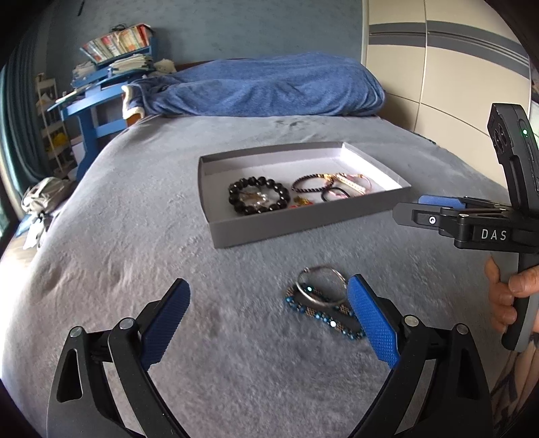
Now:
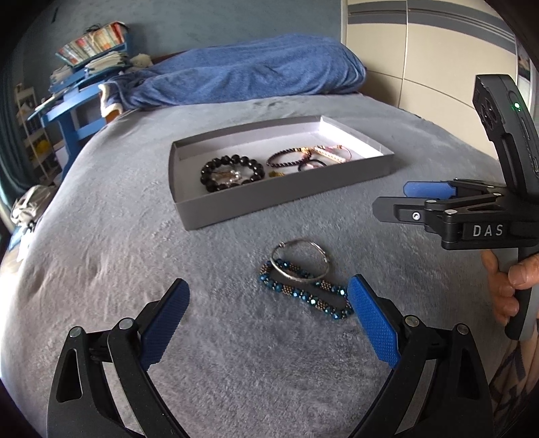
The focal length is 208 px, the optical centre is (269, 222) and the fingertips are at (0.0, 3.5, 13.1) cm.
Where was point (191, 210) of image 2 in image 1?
[222, 231]
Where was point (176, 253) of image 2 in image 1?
[205, 270]
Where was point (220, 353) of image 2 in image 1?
[247, 366]
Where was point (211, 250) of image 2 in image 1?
[239, 269]
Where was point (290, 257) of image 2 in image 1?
[314, 282]
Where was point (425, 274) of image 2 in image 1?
[431, 302]
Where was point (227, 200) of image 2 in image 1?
[256, 224]
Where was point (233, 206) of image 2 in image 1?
[261, 230]
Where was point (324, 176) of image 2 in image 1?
[346, 206]
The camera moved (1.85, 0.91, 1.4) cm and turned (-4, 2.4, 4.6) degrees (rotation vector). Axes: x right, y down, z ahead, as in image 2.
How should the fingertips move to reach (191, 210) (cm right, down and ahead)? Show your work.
Same point in image 1: (222, 231)
Lens distortion: too large to triangulate
Depth ≈ 17.8 cm
Right of the camera ≈ -7.1 cm
Down from the camera ≈ -1.1 cm
Offset = (right, down, depth) - fingertips = (-7.1, -1.1, 17.8) - (0.0, 3.5, 13.1) = (-7.1, -4.6, 4.7) cm
Would closing now pinch that exact spot? no
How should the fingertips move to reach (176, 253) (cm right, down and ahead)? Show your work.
Same point in image 1: (205, 270)
Lens distortion: too large to triangulate
Depth ≈ 17.5 cm
Right of the camera ≈ -8.5 cm
Down from the camera ≈ 2.8 cm
Offset = (right, down, depth) - fingertips = (-8.5, 2.8, 17.5) - (0.0, 3.5, 13.1) = (-8.5, -0.7, 4.4) cm
Would closing now pinch that exact spot? no
